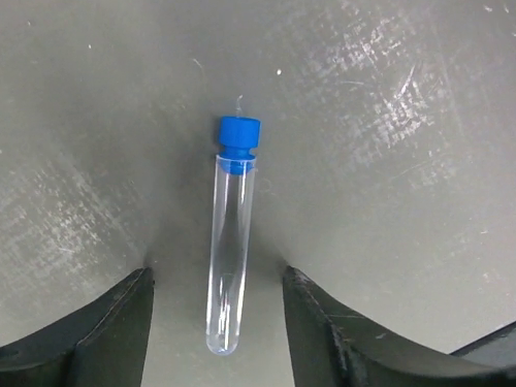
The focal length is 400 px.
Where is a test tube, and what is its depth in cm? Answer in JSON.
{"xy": [239, 132], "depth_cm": 12.6}
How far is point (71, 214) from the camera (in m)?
0.145
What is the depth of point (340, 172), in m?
0.139
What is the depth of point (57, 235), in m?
0.148
